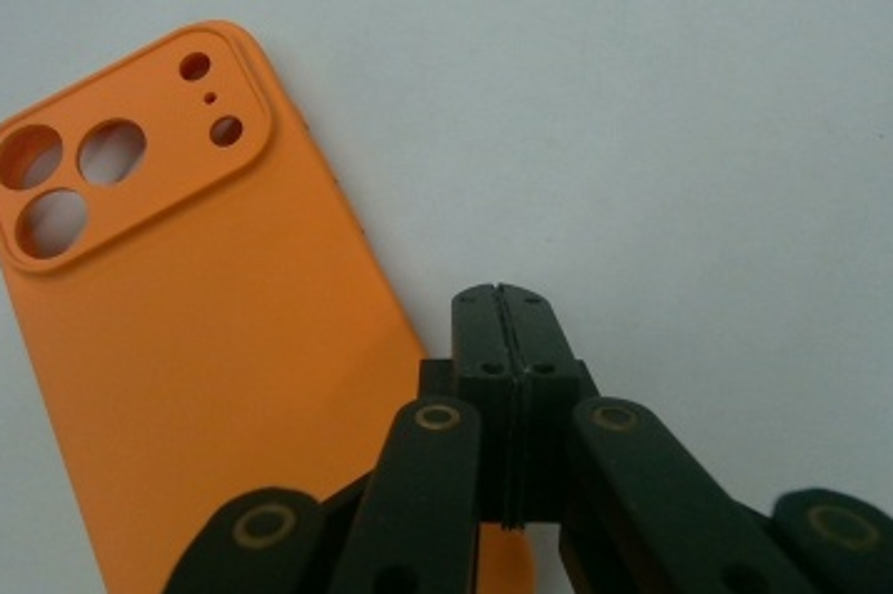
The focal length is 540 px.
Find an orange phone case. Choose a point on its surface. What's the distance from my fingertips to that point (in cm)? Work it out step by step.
Where the fingertips would meet: at (485, 335), depth ≈ 11.4 cm
Orange phone case: at (223, 345), depth ≈ 11.2 cm
Forward = object depth − fingertip depth = 11.2 − 11.4 = -0.2 cm
Right of the fingertips ≈ -5.4 cm
Down from the fingertips ≈ 0.2 cm
Distance = √(forward² + right² + down²) = √((-0.2)² + (-5.4)² + 0.2²) = 5.4 cm
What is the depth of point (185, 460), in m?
0.107
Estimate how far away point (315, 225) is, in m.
0.116
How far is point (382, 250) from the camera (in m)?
0.125
